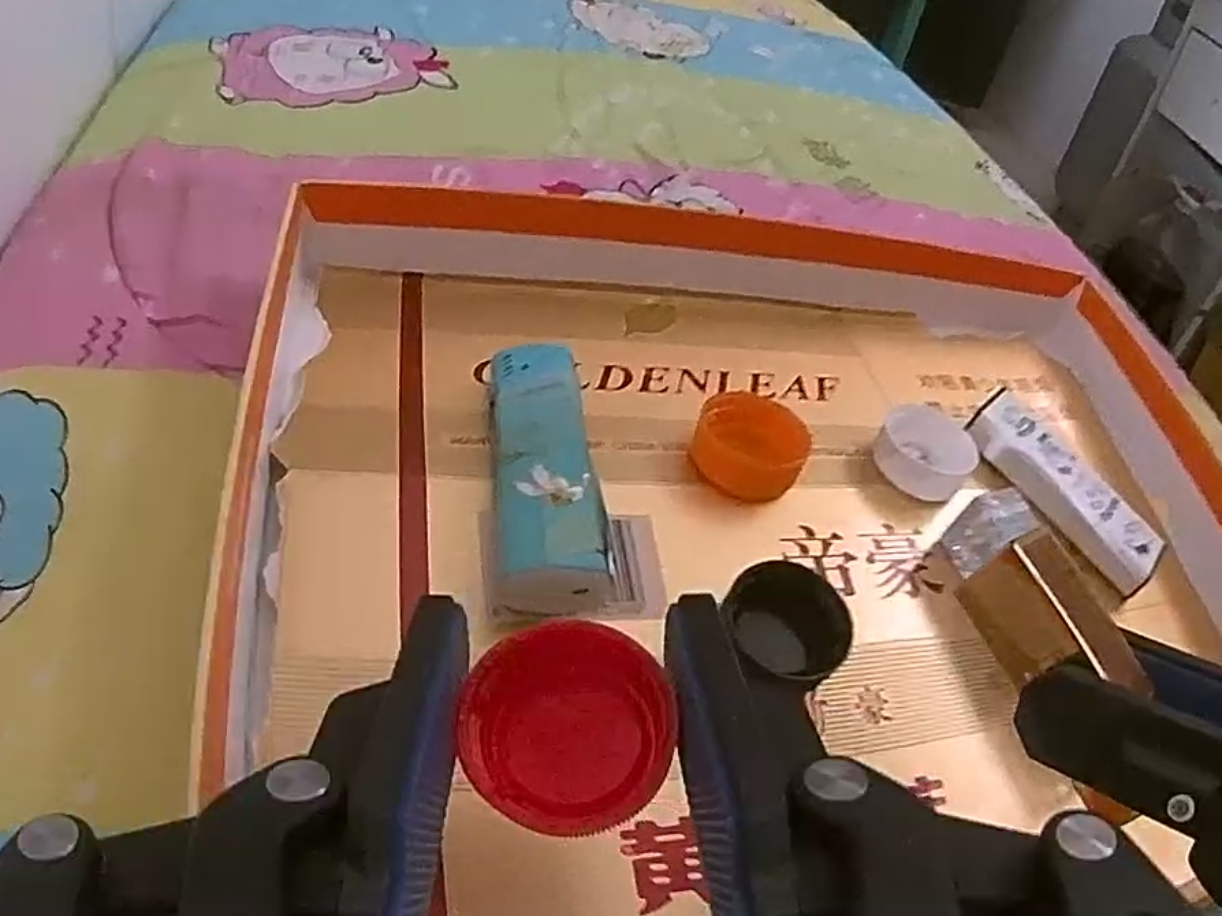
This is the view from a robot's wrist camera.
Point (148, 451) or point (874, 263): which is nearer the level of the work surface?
Point (148, 451)
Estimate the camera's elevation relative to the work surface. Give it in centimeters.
16.0 cm
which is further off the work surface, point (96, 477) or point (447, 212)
Point (447, 212)
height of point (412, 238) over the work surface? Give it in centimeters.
1.7 cm
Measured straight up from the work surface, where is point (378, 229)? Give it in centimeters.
1.9 cm
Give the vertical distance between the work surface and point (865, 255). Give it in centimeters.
2.5 cm
